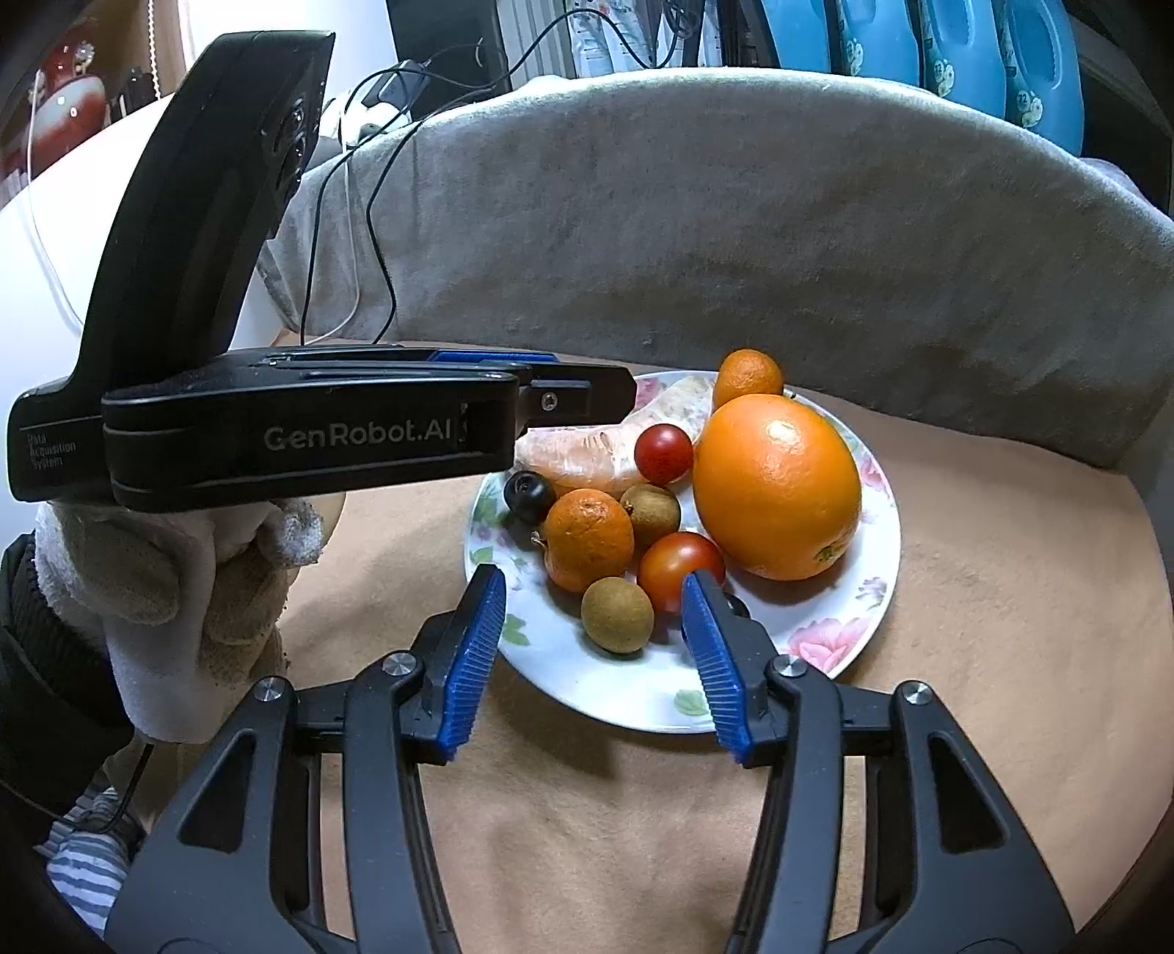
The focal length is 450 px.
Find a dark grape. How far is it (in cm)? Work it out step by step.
Pixel: (529, 495)
Opposite edges: (514, 518), (539, 475)
Size in the image = sqrt((539 - 514)^2 + (518 - 475)^2) = 50 px
True size ≈ 2.0 cm
Distance from the camera = focal length * true size / size in the image = 450 * 2.0 / 50 = 18.0 cm
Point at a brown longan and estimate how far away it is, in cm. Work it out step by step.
Pixel: (616, 613)
Opposite edges: (581, 603), (653, 629)
Size in the image = sqrt((653 - 581)^2 + (629 - 603)^2) = 77 px
True size ≈ 2.6 cm
Distance from the camera = focal length * true size / size in the image = 450 * 2.6 / 77 = 15.2 cm
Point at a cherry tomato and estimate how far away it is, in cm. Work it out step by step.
Pixel: (662, 453)
Opposite edges: (663, 423), (663, 487)
Size in the image = 487 - 423 = 64 px
True size ≈ 2.6 cm
Distance from the camera = focal length * true size / size in the image = 450 * 2.6 / 64 = 18.3 cm
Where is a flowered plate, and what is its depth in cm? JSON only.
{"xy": [630, 696], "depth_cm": 12.8}
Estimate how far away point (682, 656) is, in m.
0.15
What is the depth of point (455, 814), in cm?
12.1
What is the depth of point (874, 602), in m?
0.13
